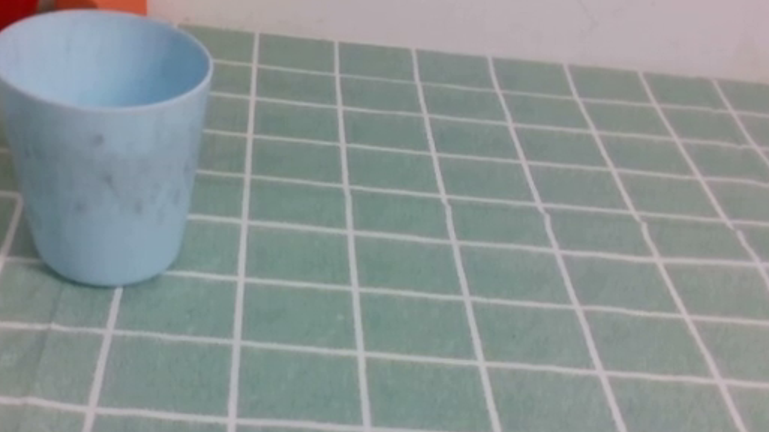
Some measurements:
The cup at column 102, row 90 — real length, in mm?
Approximately 106 mm.
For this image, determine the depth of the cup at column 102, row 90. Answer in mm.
Approximately 371 mm.
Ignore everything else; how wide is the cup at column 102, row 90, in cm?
Approximately 7.0 cm.
